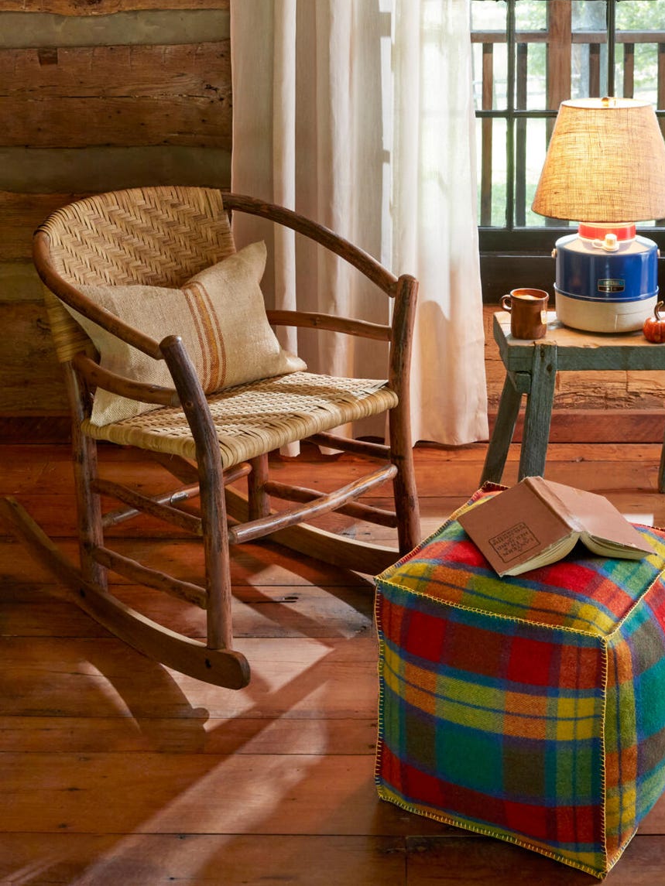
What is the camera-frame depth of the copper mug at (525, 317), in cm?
226.6
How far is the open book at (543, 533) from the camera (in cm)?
158.3
